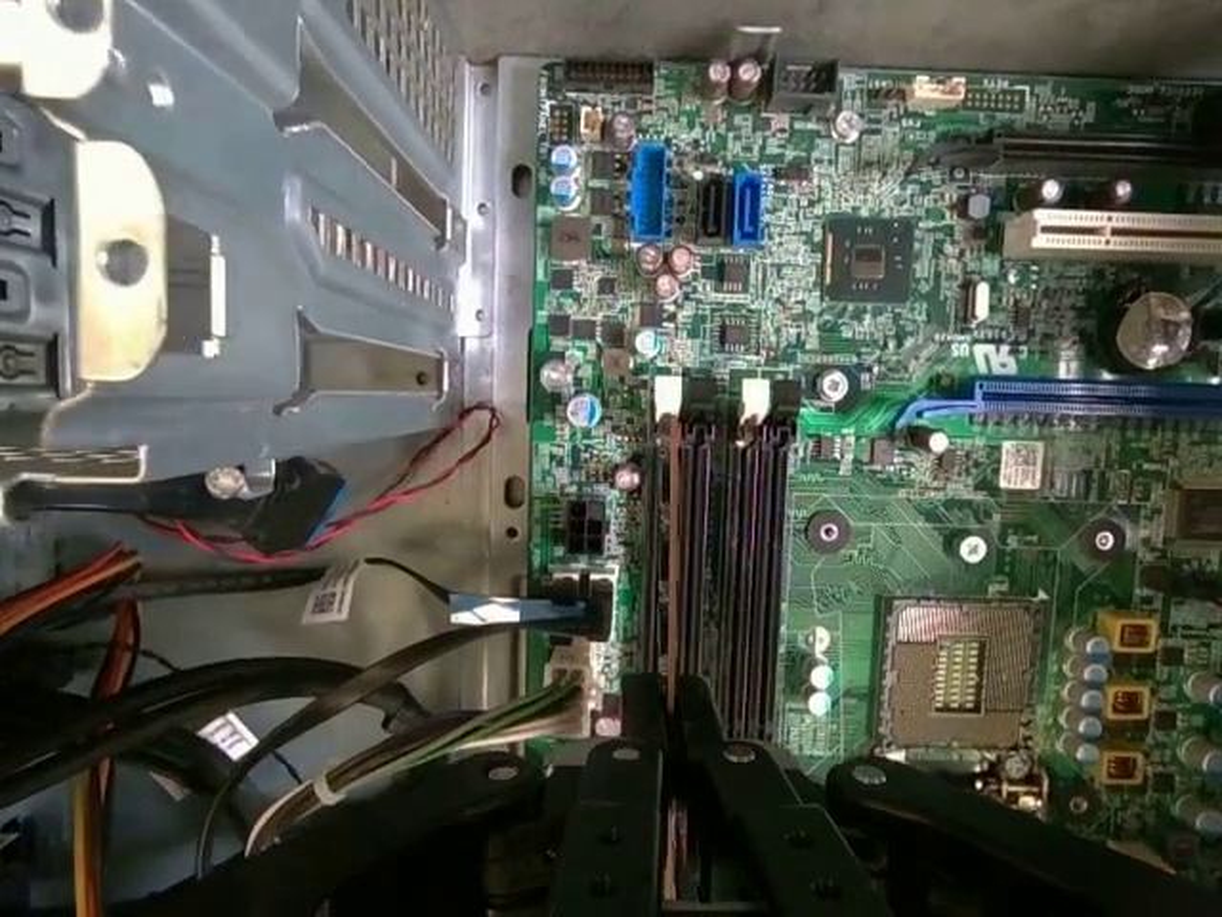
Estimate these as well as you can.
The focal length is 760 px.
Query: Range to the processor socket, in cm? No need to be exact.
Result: approximately 20 centimetres
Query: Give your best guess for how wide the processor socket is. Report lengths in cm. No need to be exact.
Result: approximately 4 centimetres
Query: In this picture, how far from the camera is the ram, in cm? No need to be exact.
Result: approximately 20 centimetres
